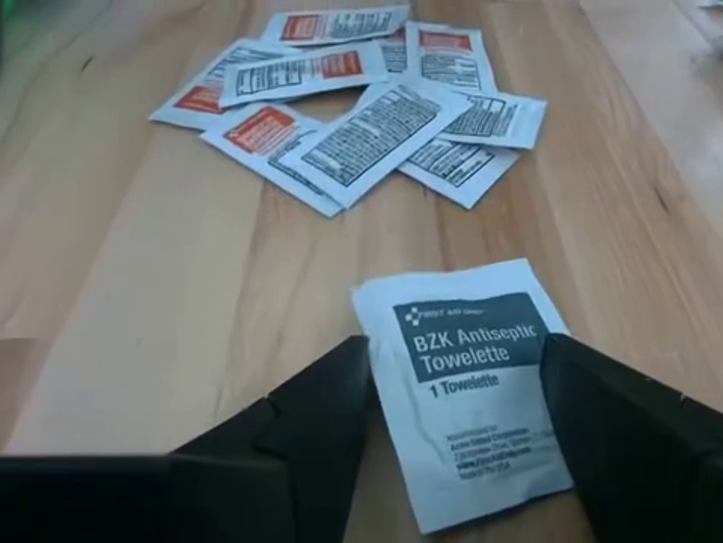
For the fingertips to meet the white antiseptic towelette packet at (x=457, y=383), what sideways, vertical and forward/back shift is required (cm)?
Left: 0.1 centimetres, down: 0.3 centimetres and back: 0.4 centimetres
